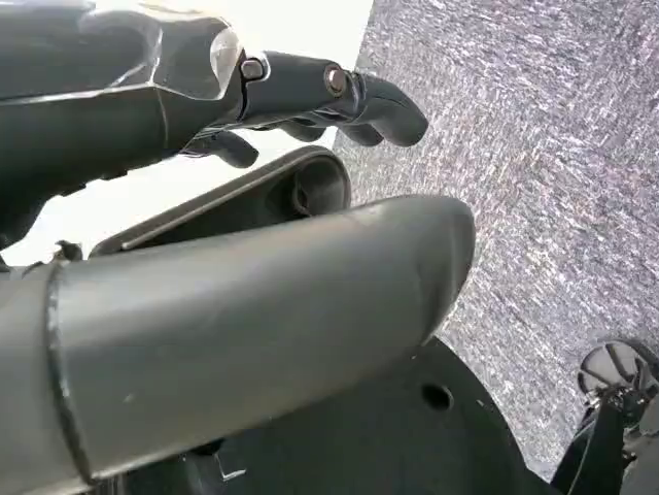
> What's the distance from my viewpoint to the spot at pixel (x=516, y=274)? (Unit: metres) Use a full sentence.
The spot at pixel (x=516, y=274) appears at a camera distance of 0.65 metres.
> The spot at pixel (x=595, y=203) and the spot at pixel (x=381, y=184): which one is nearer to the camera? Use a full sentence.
Between the spot at pixel (x=595, y=203) and the spot at pixel (x=381, y=184), the one that comes first in depth is the spot at pixel (x=595, y=203).
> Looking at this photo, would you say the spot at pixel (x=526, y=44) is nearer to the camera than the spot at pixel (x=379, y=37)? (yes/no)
yes
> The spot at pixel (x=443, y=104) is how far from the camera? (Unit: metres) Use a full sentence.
Looking through the camera, the spot at pixel (x=443, y=104) is about 0.75 metres away.
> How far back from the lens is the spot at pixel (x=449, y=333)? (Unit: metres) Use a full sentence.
Seen from the camera, the spot at pixel (x=449, y=333) lies at a depth of 0.78 metres.
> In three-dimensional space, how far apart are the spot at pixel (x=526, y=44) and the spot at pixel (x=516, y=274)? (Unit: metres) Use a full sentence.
The actual distance between the spot at pixel (x=526, y=44) and the spot at pixel (x=516, y=274) is close to 0.32 metres.
